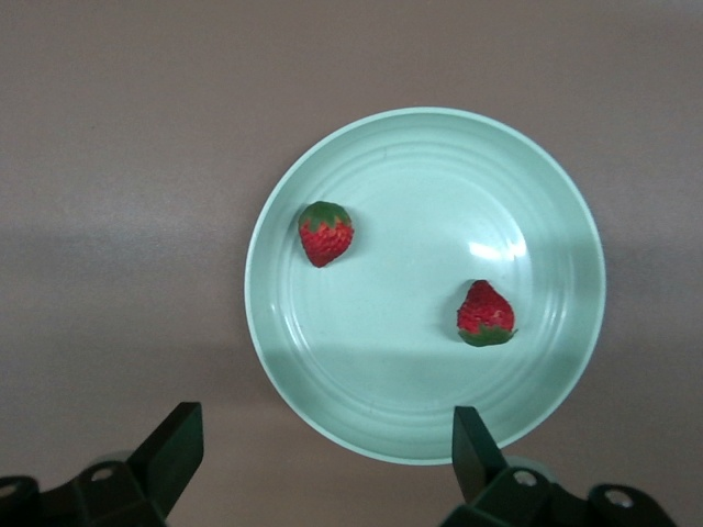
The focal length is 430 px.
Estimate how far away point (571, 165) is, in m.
0.25
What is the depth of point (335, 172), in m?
0.24
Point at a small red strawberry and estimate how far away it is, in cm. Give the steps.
Location: (325, 230)
Edges: (312, 204), (338, 256)
Size in the image = sqrt((338 - 312)**2 + (256 - 204)**2) = 58 px
True size ~ 3.2 cm
Distance from the camera = focal length * true size / size in the image = 430 * 3.2 / 58 = 23.7 cm
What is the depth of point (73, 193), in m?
0.26
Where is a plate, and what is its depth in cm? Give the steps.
Location: (453, 198)
Edges: (245, 286), (604, 286)
Size in the image = 604 - 245 = 359 px
True size ~ 19.6 cm
Distance from the camera = focal length * true size / size in the image = 430 * 19.6 / 359 = 23.5 cm
